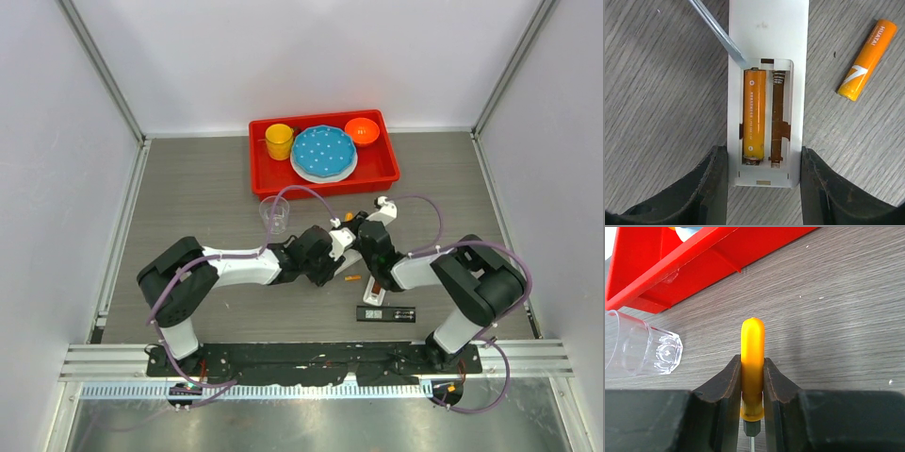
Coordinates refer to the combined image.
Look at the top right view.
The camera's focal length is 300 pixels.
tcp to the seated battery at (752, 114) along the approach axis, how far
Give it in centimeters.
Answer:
0.8 cm.
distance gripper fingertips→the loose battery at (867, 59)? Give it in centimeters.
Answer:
6.9 cm.
